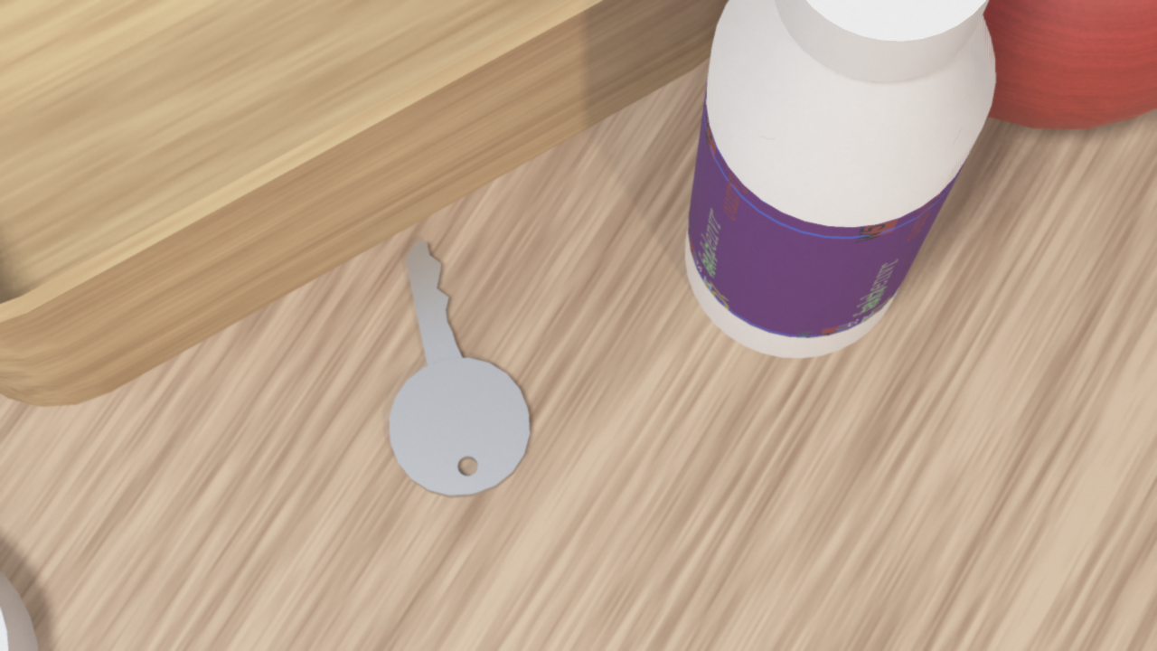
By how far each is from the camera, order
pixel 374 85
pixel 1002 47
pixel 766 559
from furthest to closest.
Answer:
pixel 374 85
pixel 766 559
pixel 1002 47

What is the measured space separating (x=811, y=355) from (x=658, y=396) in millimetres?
32

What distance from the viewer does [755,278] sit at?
1.069 ft

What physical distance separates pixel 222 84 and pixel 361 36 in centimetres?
3.0

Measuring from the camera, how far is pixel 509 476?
35.7 centimetres

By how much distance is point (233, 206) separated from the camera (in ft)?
1.047

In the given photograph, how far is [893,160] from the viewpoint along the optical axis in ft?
0.887

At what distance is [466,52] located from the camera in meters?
0.381

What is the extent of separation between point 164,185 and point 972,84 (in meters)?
0.177

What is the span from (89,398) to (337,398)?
49mm

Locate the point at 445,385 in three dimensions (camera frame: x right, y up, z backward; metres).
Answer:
(-0.026, -0.012, -0.361)

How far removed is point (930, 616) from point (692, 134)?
0.109 meters

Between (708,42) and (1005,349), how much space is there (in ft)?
0.285

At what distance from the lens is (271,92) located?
37.9 centimetres

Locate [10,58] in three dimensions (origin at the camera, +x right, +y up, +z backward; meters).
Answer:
(-0.119, 0.056, -0.382)

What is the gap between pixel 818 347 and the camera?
35.8 cm

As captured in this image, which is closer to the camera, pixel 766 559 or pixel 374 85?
pixel 766 559

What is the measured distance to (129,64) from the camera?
0.381 meters

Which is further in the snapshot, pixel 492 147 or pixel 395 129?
pixel 492 147

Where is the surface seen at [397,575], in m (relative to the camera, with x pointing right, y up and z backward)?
(-0.035, -0.048, -0.353)

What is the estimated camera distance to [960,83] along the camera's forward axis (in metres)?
0.265

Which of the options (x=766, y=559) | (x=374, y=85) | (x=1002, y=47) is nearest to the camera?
(x=1002, y=47)
